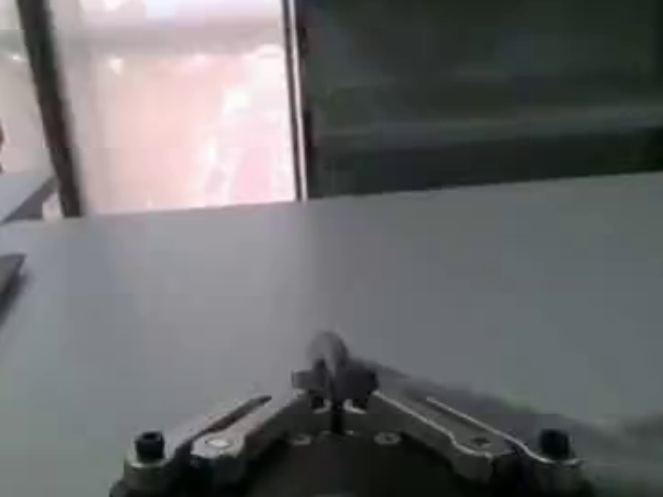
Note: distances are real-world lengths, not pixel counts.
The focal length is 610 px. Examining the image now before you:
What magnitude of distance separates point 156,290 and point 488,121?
881 mm

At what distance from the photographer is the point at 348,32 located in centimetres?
144.9

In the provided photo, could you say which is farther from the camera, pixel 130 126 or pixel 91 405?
pixel 130 126

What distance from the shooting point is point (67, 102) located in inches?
66.24

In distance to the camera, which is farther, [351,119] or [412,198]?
[351,119]

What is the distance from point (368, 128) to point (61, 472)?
0.973 m

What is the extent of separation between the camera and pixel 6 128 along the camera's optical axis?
5.616 feet

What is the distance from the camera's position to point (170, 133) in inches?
67.98

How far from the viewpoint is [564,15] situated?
1.486 meters

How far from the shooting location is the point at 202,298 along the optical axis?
1.507 feet

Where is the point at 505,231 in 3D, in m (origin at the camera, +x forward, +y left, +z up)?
(0.548, -0.152, 0.015)

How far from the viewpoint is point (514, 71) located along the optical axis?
60.12 inches

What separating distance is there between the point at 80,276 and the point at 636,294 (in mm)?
429

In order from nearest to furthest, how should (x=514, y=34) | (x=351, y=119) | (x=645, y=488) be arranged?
(x=645, y=488) → (x=351, y=119) → (x=514, y=34)

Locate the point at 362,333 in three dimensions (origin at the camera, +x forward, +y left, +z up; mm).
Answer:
(405, -20, -55)

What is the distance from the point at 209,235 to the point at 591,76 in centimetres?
125.9

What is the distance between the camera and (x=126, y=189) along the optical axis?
179.1 centimetres

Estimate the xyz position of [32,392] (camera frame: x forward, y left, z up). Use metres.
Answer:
(0.358, 0.181, -0.087)

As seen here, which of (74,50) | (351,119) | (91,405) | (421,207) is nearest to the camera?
(91,405)

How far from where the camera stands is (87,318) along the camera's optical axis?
0.438m

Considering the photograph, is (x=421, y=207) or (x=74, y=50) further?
(x=74, y=50)

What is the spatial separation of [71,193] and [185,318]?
1523 mm

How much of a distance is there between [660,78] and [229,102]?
1.084 metres
